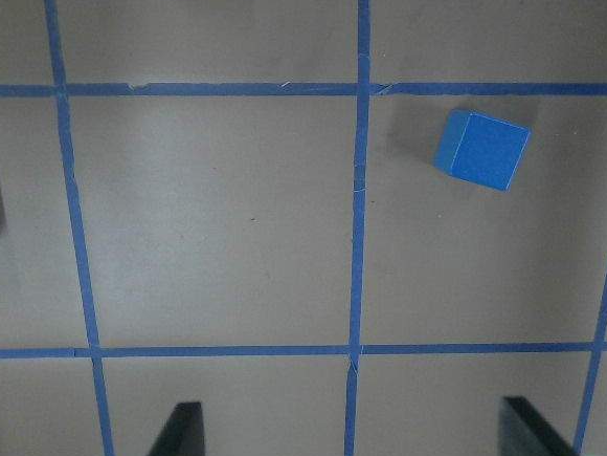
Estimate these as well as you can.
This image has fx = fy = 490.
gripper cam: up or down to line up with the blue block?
Per the wrist feed, pointing the jaws at the blue block needs a move up.

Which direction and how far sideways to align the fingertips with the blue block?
Compared with the fingertips, the blue block sits off to the side by 11.3 centimeters to the right.

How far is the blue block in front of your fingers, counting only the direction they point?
The forward offset of the blue block from the gripper's fingertips along the gripper's pointing direction is 21.5 centimeters.

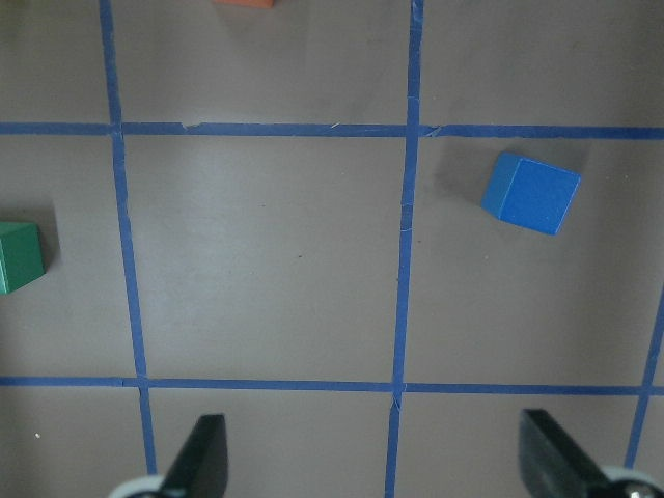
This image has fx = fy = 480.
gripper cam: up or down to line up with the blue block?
Per the wrist feed, pointing the jaws at the blue block needs a move up.

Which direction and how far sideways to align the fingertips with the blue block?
Compared with the fingertips, the blue block sits off to the side by 13.2 centimeters to the right.

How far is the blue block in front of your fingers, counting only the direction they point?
The forward offset of the blue block from the gripper's fingertips along the gripper's pointing direction is 20.8 centimeters.

